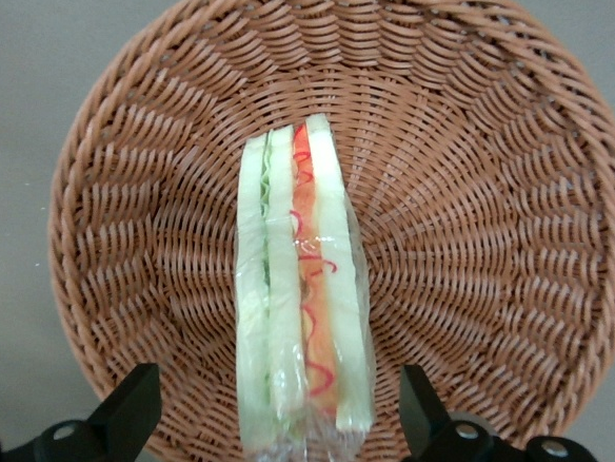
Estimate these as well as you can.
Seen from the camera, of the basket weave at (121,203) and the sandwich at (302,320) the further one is the basket weave.
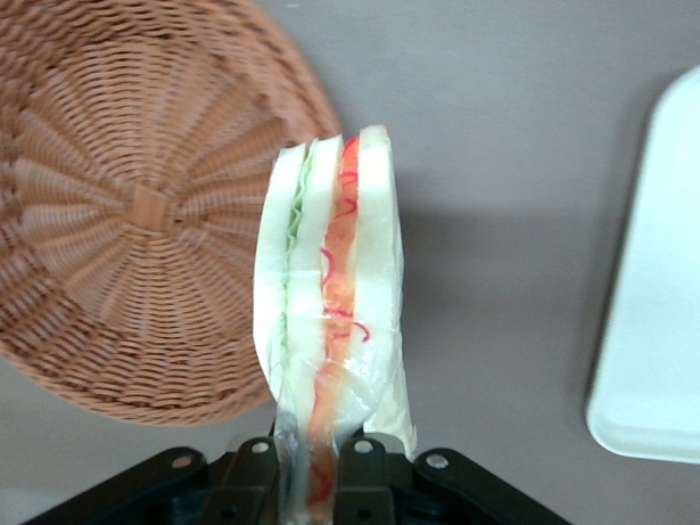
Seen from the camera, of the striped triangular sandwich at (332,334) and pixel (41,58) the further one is pixel (41,58).
